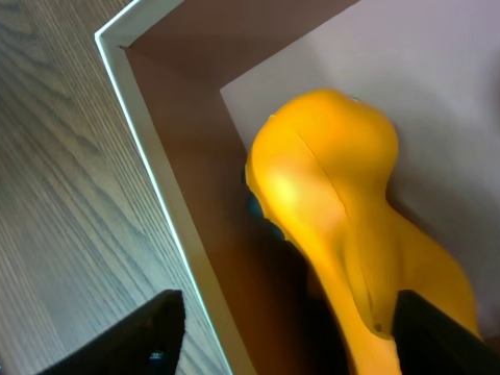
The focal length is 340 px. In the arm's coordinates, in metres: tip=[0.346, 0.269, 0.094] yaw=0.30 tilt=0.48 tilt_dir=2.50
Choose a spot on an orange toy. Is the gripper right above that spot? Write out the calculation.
Orange toy: pixel (324, 147)
Where the gripper would land: (337, 240)
Gap right in the image ≈ 0.006 m (measured in the arm's xy plane; from this camera angle, the point appears left of the landing spot)
Gap up in the image ≈ 0.047 m
Image right, in the arm's axes = (cos(yaw), sin(yaw)) = (cos(0.30), sin(0.30)) = (0.955, 0.296)
Image up, in the arm's axes = (-sin(yaw), cos(yaw)) = (-0.296, 0.955)
Move = gap right × image right + gap up × image up = 0.006 × (0.955, 0.296) + 0.047 × (-0.296, 0.955) = (-0.008, 0.047) m
New position = tip + move = (0.346, 0.269) + (-0.008, 0.047) = (0.338, 0.316) m
Distance to move = √((-0.008)² + 0.047²) = 0.048 m
Lined up (within 0.02 m)? 0.048 ≥ 0.02, so no
